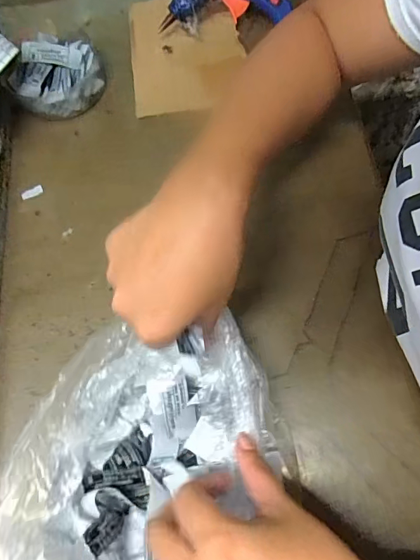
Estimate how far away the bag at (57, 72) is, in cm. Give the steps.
Edges: (7, 77), (106, 77)
Actual span ≈ 10.4 cm
Span in the image = 106 - 7 = 99 px
Focal length ≈ 450 px
Depth = focal length * actual span / span in the image = 450 * 10.4 / 99 = 47.3 cm
